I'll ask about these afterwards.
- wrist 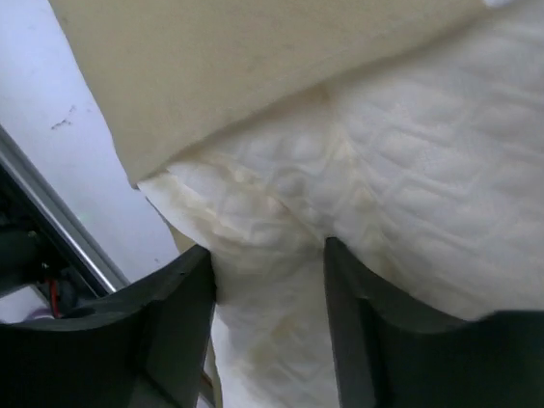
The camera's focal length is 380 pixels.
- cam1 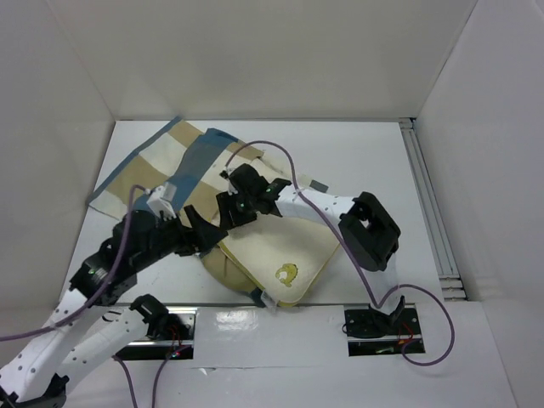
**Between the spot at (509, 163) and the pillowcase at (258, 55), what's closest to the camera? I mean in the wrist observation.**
The spot at (509, 163) is nearer.

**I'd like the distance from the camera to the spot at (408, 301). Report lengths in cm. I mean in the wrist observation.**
Around 8.4 centimeters.

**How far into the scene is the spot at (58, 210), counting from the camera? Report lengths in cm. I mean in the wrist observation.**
Its depth is about 34.9 centimeters.

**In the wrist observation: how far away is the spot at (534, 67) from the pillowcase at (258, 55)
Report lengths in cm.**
Straight line: 7.7 centimeters.

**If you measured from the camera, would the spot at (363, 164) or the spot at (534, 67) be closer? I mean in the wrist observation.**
It's the spot at (534, 67).

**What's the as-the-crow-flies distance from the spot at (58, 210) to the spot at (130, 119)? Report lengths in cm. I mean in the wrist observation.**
Close to 24.1 centimeters.

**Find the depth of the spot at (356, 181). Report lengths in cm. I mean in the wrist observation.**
Approximately 12.3 centimeters.

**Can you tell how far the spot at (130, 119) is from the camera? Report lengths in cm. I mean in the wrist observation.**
The spot at (130, 119) sits about 15.2 centimeters away.

